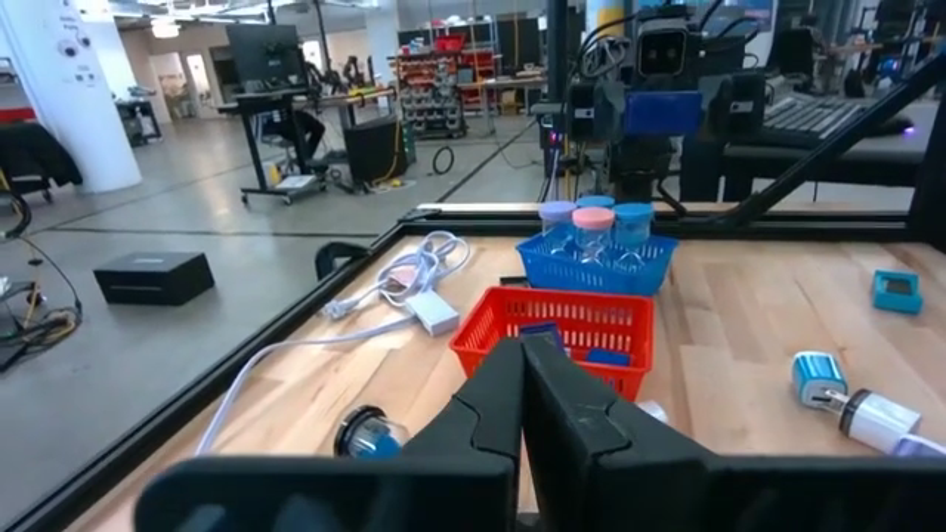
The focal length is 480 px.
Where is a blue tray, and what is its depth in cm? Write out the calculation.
Position in the image: (556, 272)
Endpoints: (523, 265), (668, 266)
Span in pixels = √((668 - 523)² + (266 - 265)²) = 145 px
True span ≈ 15.9 cm
Depth = focal length · true span / span in pixels = 480 · 15.9 / 145 = 52.6 cm
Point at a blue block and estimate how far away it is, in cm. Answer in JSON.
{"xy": [897, 297], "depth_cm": 46.8}
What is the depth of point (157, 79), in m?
5.283
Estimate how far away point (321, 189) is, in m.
4.752
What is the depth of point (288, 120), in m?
4.134
